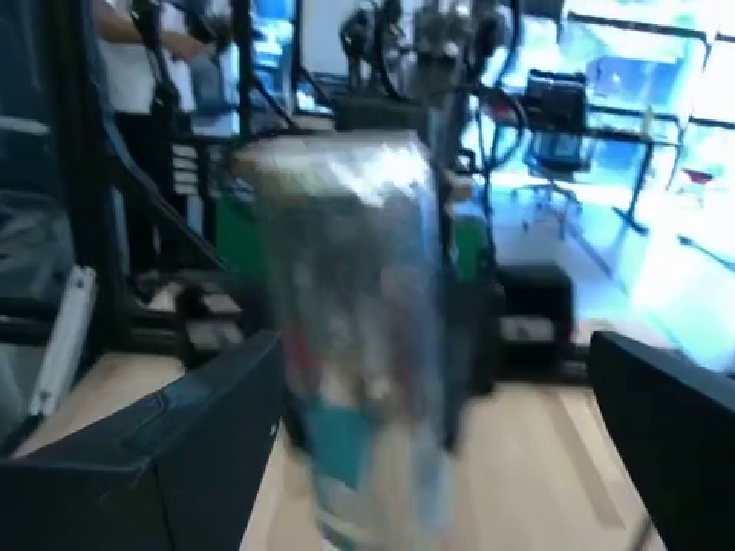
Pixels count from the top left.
**So how far away from us is the surface at 170,467 in this picture? Tell me briefly.**
Depth: 6 cm.

**Camera-to-surface at 342,387 range? Tell me briefly.**
14 cm or so.

**What's nearer the camera in this picture, the surface at 683,254 or the surface at 215,234? Tell me briefly.**
Looks like the surface at 215,234.

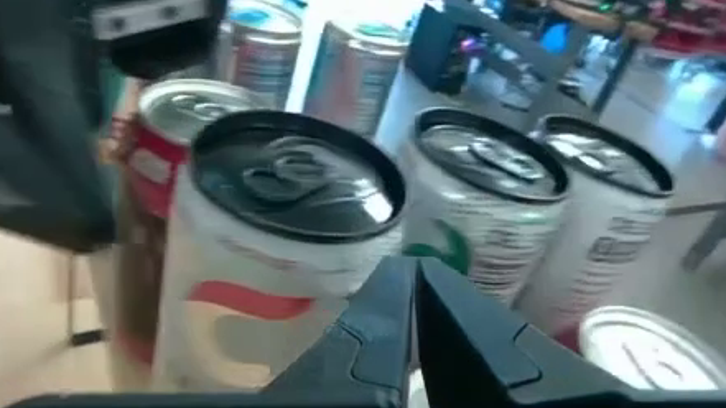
**So how far away from us is the surface at 675,147 in this picture? Tell me briefly.**
Depth: 414 cm.

**Camera-to-surface at 46,275 range? Tell me briefly.**
46 cm or so.

**What's nearer the camera in this picture, the surface at 18,224 or the surface at 693,94? Tell me briefly.**
Looks like the surface at 18,224.

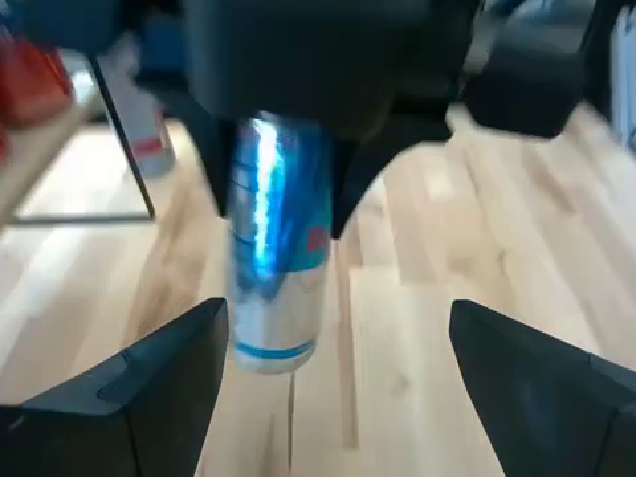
**So how far away from us is the surface at 45,233 in this picture? Tell me briefly.**
Depth: 44 cm.

**Camera-to-surface at 93,168 range? Tell me briefly.**
52 cm or so.

**What's nearer the camera in this picture, the surface at 130,367 or the surface at 420,301? Tell me briefly.**
Looks like the surface at 130,367.

